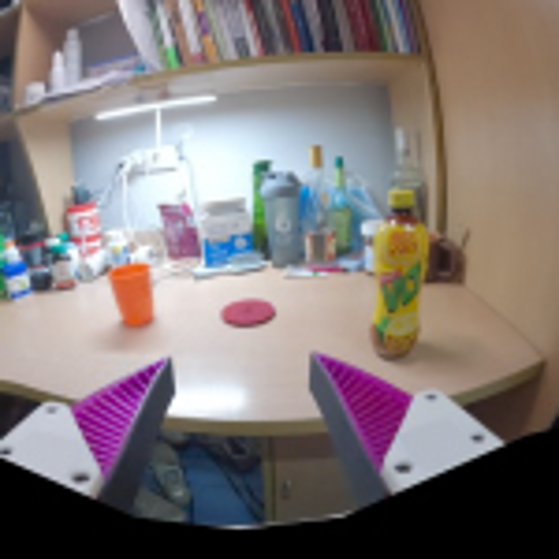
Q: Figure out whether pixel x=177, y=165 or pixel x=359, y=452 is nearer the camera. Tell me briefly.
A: Pixel x=359, y=452 is closer to the camera.
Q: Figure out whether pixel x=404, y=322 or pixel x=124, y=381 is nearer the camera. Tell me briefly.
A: Pixel x=124, y=381 is closer to the camera.
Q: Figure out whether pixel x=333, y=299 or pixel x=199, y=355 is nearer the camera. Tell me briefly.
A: Pixel x=199, y=355 is closer to the camera.
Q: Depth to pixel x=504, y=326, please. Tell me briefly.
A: It's 41.6 centimetres away.
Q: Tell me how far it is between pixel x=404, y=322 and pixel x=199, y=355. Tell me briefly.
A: About 27.4 centimetres, straight-line.
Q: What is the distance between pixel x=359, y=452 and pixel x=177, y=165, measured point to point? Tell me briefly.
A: 103.7 centimetres
